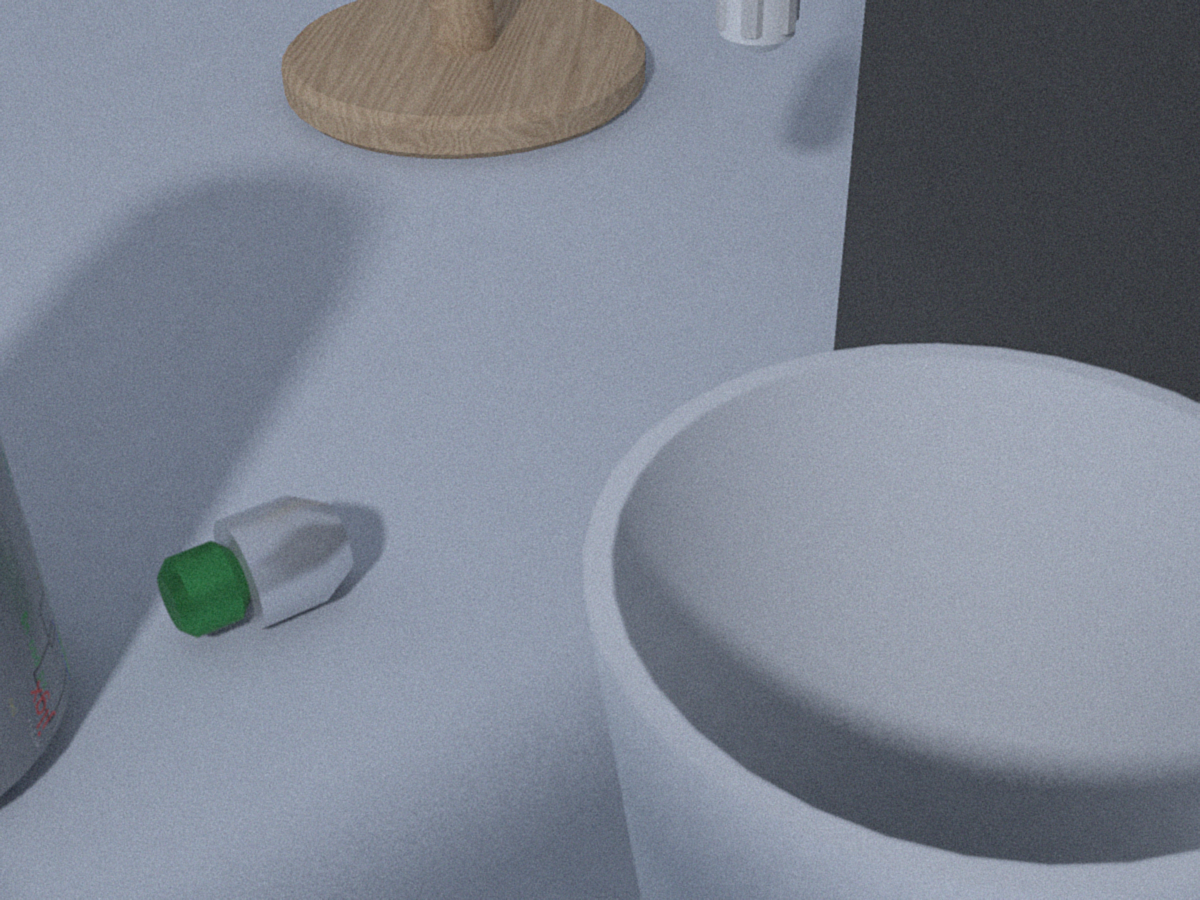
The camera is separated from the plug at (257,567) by twenty-nine centimetres.
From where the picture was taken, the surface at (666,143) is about forty-eight centimetres away.
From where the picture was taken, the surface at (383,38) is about fifty-one centimetres away.
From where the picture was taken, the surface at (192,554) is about twenty-nine centimetres away.
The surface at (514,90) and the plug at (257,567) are twenty-three centimetres apart.
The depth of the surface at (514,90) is forty-seven centimetres.
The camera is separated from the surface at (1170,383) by twenty-three centimetres.
